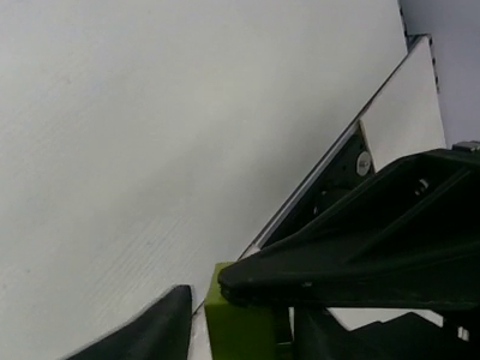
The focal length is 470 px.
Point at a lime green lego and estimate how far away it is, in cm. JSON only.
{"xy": [241, 331], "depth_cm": 12.9}
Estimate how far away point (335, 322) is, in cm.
11.0
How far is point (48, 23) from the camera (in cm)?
28.3
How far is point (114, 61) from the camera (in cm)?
31.9
